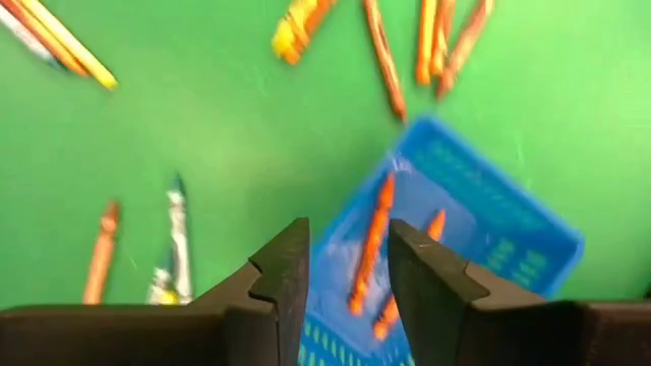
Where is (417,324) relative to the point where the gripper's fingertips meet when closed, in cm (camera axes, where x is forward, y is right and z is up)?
(-2.7, 1.3, -1.8)

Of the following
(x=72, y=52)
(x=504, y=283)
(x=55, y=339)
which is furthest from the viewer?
(x=72, y=52)

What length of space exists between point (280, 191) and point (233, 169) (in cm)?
3.5

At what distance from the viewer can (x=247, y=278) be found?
6.7 cm

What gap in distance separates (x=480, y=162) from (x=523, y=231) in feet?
0.213

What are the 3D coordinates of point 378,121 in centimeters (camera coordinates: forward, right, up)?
(22.4, 3.7, 3.9)

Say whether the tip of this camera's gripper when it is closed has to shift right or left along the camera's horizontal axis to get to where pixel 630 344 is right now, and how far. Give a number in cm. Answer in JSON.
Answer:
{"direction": "right", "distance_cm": 2.4}

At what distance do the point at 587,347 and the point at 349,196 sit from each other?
18.7cm

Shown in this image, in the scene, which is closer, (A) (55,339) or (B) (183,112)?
(A) (55,339)

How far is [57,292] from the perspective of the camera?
22.4cm

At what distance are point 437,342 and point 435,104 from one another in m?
0.182

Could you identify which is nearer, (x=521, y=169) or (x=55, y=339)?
(x=55, y=339)

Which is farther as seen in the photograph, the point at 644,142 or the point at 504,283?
the point at 644,142

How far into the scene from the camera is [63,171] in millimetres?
223

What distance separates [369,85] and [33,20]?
0.224 metres

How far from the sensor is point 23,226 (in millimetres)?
223

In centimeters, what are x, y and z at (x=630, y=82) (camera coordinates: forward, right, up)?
(22.4, 20.9, 6.6)

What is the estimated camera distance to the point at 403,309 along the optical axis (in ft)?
0.299

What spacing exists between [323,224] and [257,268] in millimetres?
155

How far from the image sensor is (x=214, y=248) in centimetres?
22.4

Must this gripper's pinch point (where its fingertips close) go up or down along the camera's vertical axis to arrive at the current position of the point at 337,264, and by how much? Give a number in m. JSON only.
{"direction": "down", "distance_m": 0.039}

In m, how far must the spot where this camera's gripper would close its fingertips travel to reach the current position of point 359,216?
0.113

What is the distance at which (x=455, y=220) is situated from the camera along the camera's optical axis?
222mm

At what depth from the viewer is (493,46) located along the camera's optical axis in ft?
0.732

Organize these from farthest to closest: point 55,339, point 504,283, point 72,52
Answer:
point 72,52
point 504,283
point 55,339

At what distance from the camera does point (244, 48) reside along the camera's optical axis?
0.222 m

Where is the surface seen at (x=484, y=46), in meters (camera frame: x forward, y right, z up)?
(0.223, 0.109, 0.090)
